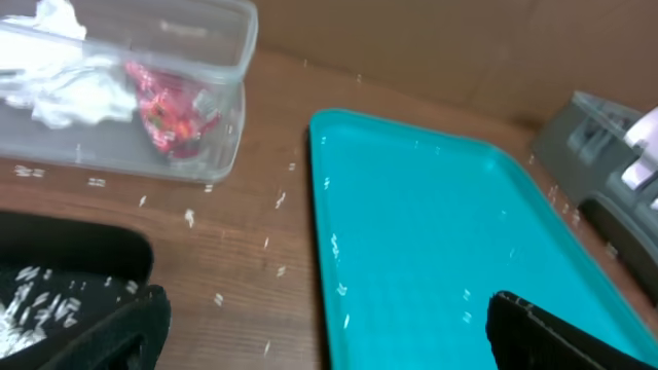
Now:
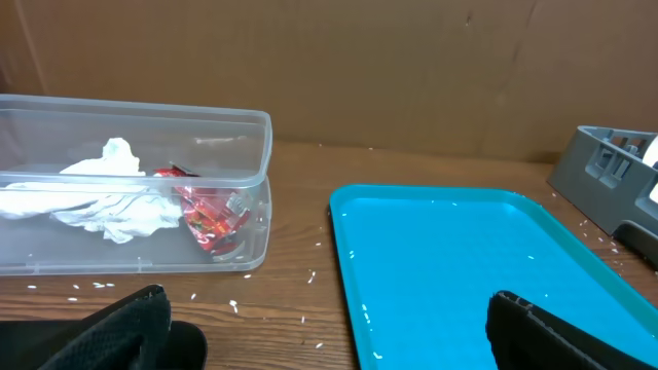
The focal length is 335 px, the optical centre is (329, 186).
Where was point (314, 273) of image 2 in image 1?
[283, 195]
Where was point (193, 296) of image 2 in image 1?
[143, 199]
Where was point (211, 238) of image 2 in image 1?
[170, 141]
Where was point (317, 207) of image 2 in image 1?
[294, 127]
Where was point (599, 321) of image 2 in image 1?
[554, 282]
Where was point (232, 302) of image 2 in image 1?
[188, 214]
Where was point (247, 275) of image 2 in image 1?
[208, 189]
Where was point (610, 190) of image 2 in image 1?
[587, 163]
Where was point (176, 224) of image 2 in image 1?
[128, 116]
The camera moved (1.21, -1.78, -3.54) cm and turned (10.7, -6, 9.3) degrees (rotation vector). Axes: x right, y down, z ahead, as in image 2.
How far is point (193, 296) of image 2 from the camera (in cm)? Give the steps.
In image 1: (143, 199)
Lens distortion: small
Corrected for the turn = (143, 199) rotated by (-10.7, 6, -9.3) degrees = (191, 287)
Disparity in y = 287 - 296 = -9 px, too small to triangulate
Estimated depth: about 29.3 cm
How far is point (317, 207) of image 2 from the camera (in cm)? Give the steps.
In image 1: (294, 127)
Lens distortion: small
Corrected for the turn = (294, 127) rotated by (-10.7, 6, -9.3) degrees = (326, 194)
Disparity in y = 194 - 207 = -13 px
Pixels from centre = 194 - 186 = 8 px
Depth = (focal length * move down - pixels from centre * move ahead) / disparity = (335 * (-1.78) - 8 * (-3.54)) / (-13) = (-596.3 - (-28.32)) / (-13) = -567.98 / (-13) = 43.7 cm
